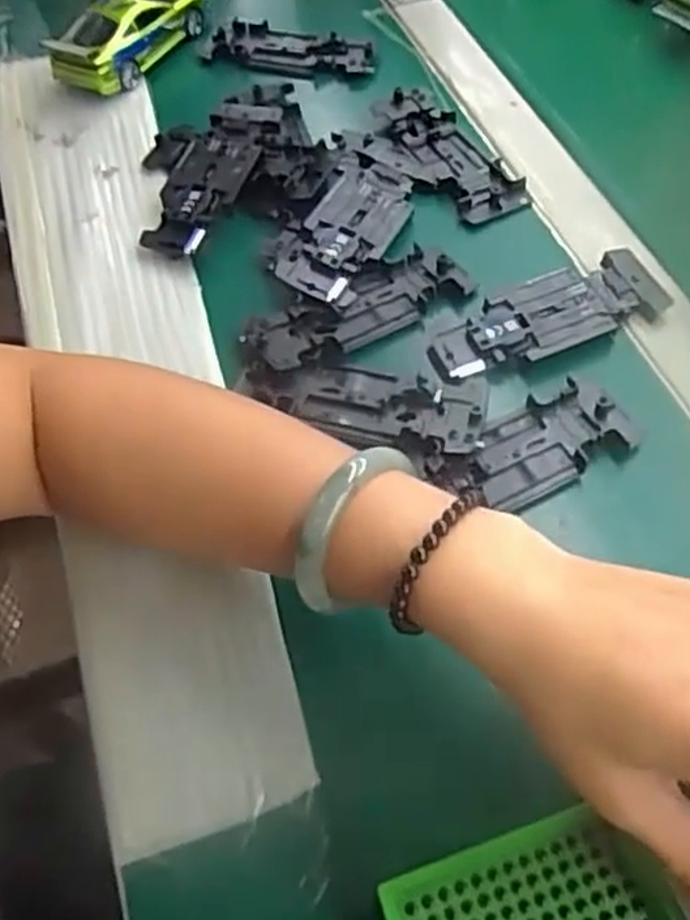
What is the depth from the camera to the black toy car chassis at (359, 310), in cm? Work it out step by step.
Opposite edges: (246, 359), (462, 268)
True span across the line of sight ≈ 12.7 cm
Span in pixels = √((462 − 246)² + (359 − 268)²) = 234 px
Focal length ≈ 850 px
Depth = focal length × true span / span in pixels = 850 × 12.7 / 234 = 46.1 cm
